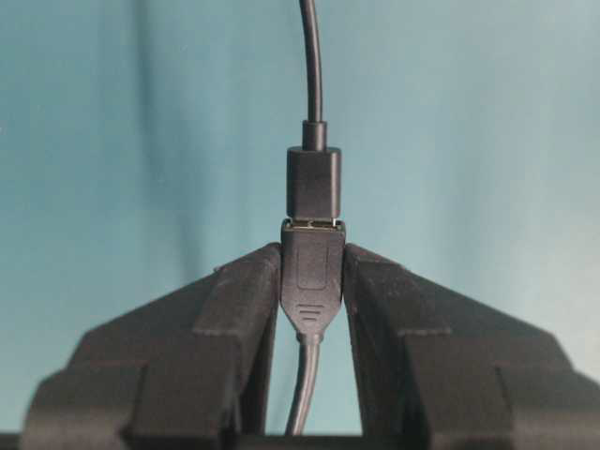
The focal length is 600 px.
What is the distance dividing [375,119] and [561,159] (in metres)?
0.080

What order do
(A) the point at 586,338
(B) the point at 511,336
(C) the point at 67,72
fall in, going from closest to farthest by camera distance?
1. (B) the point at 511,336
2. (C) the point at 67,72
3. (A) the point at 586,338

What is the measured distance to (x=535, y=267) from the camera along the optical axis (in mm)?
241

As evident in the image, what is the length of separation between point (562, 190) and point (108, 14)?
0.592 ft

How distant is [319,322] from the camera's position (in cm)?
15.9

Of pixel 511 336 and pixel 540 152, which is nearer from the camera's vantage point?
pixel 511 336

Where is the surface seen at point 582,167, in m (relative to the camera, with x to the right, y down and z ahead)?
(0.117, -0.022, 0.236)

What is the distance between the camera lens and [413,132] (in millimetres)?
216

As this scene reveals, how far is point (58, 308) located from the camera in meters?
0.201

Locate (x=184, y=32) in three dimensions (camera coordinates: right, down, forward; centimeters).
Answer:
(-3.3, -6.0, 19.0)

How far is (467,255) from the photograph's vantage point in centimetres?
23.2

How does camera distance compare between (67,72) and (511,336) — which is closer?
(511,336)

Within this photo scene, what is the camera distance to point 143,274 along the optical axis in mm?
204

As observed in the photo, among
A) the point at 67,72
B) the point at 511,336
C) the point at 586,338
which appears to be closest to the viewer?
the point at 511,336

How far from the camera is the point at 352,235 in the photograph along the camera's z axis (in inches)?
8.64

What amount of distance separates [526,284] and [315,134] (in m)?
0.133

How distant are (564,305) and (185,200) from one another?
0.536 ft

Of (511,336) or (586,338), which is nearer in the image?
(511,336)

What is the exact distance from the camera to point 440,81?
21.3cm

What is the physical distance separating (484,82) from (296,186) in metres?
0.101

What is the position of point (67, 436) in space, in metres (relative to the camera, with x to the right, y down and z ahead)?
(-0.024, 0.023, 0.063)

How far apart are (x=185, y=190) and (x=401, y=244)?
8.3 cm

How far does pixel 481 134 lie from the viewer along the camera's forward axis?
0.729ft
